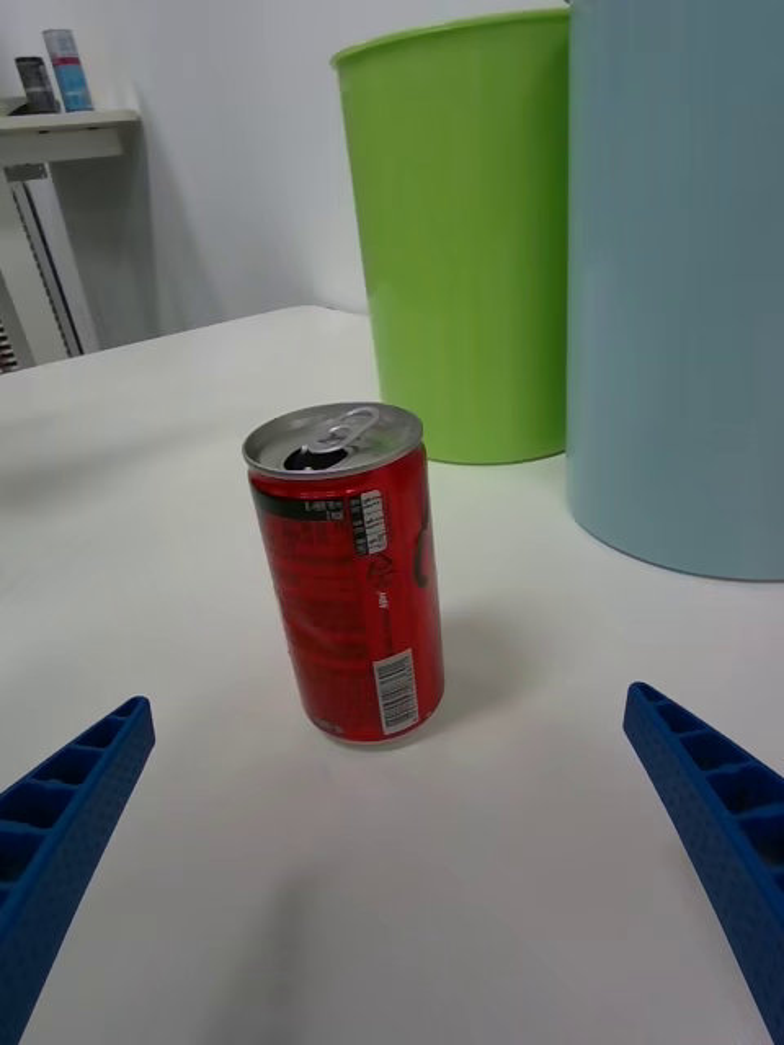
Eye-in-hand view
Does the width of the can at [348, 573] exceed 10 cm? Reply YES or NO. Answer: NO
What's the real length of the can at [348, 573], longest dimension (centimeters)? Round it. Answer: around 11 cm
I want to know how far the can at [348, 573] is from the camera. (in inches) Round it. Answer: around 7 in
